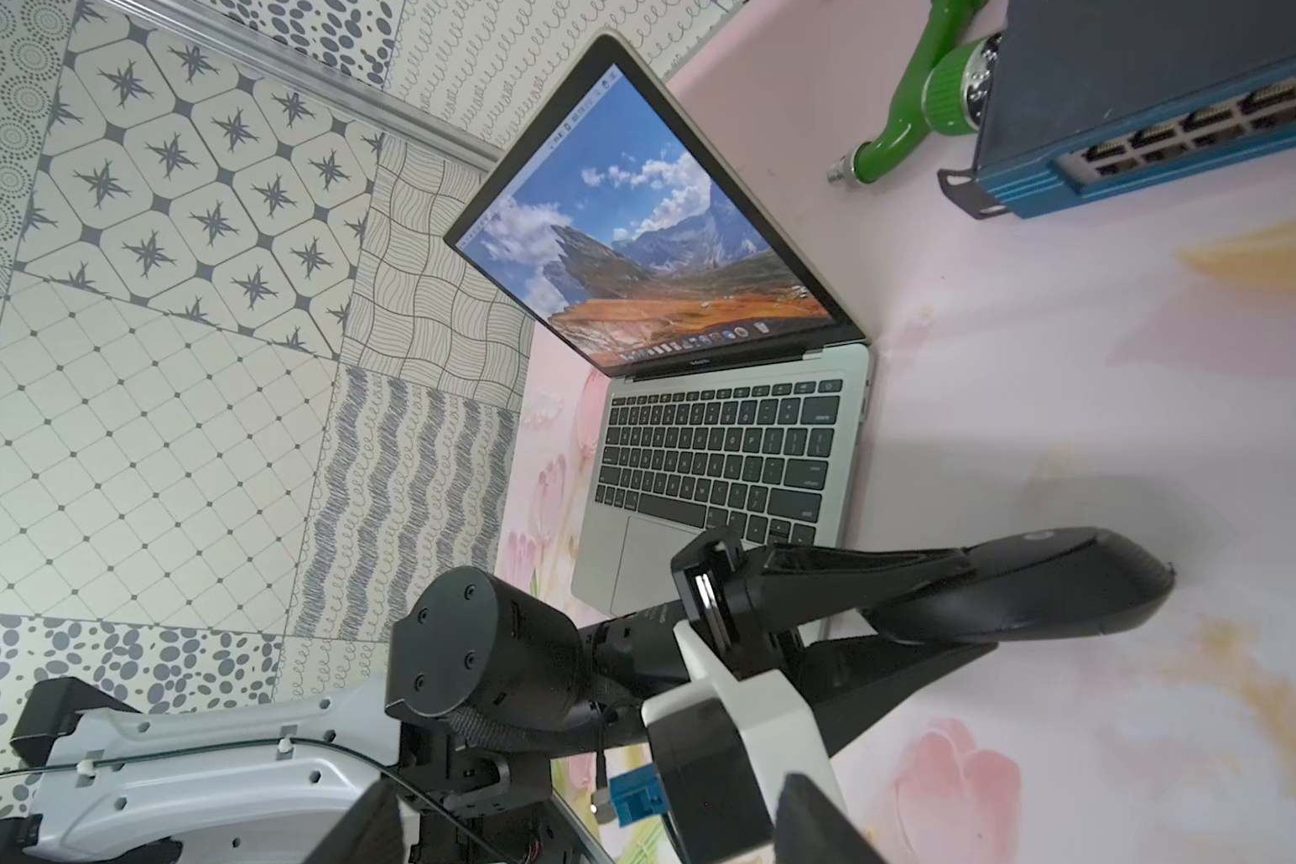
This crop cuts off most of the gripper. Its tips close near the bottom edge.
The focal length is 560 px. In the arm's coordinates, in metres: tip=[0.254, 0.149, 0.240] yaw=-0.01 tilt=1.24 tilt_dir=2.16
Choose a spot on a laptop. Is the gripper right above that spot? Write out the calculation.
Laptop: at (616, 229)
Going straight down, the gripper lands at: (1140, 793)
Offset right in the image ~ -0.119 m
Offset up in the image ~ 0.292 m
Image right, in the arm's axes = (cos(yaw), sin(yaw)) = (cos(-0.01), sin(-0.01)) = (1.000, -0.010)
Image up, in the arm's axes = (-sin(yaw), cos(yaw)) = (0.010, 1.000)
Move = offset right * image right + offset up * image up = -0.119 * (1.000, -0.010) + 0.292 * (0.010, 1.000) = (-0.116, 0.293) m
New position = tip + move = (0.254, 0.149) + (-0.116, 0.293) = (0.138, 0.442) m
Length of the move = sqrt((-0.116)**2 + 0.293**2) = 0.315 m
Lined up (within 0.02 m)? 0.315 >= 0.02, so no
